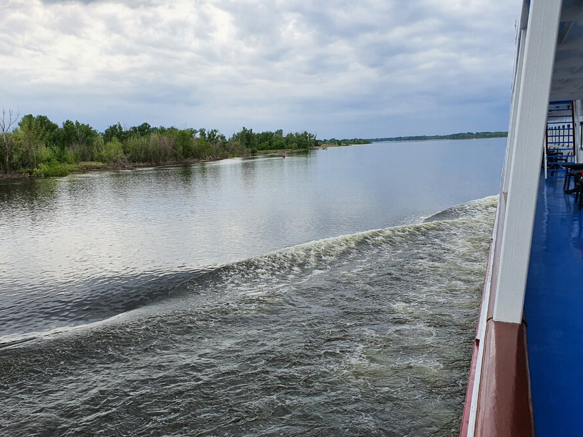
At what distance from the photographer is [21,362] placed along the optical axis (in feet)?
20.5

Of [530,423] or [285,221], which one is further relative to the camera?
[285,221]

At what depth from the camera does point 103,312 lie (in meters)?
8.13

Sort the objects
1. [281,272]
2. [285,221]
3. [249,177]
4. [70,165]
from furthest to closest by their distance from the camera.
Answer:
[70,165] → [249,177] → [285,221] → [281,272]

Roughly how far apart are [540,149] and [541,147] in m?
0.02

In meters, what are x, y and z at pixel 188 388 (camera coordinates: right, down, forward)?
(-1.21, 2.00, 5.41)

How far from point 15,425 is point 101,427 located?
0.96 metres

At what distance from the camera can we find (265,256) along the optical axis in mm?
11514

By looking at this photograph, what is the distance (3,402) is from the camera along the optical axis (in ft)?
17.3

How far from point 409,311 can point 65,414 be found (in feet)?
16.6

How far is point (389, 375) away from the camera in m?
5.53

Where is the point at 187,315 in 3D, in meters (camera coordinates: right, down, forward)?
(-1.75, 1.63, 7.74)

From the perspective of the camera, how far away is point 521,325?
2484 mm

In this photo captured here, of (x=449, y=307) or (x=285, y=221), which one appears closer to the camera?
(x=449, y=307)

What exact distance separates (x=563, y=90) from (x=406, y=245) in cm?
543

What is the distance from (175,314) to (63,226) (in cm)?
1127

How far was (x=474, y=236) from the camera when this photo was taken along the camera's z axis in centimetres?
1331

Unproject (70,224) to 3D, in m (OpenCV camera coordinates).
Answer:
(-8.49, 0.22, 17.43)

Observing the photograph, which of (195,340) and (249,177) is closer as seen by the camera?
(195,340)

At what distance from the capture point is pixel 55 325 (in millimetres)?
7540

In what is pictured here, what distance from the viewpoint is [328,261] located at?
432 inches

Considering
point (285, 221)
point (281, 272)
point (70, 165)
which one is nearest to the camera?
point (281, 272)

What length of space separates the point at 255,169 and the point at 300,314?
4363cm
